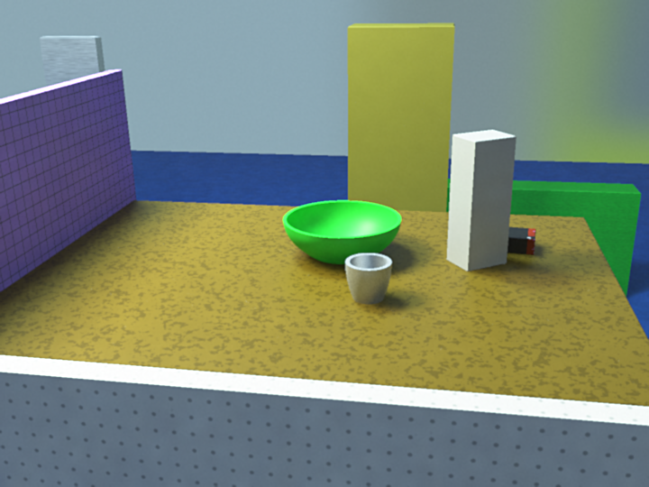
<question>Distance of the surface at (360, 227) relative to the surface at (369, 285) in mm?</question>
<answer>233</answer>
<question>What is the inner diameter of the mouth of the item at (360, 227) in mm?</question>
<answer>154</answer>
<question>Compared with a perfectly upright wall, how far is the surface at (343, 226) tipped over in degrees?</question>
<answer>45</answer>
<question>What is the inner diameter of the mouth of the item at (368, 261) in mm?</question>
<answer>45</answer>
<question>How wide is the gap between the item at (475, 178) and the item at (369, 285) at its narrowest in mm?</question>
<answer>127</answer>
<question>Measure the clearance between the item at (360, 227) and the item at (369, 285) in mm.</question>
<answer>47</answer>
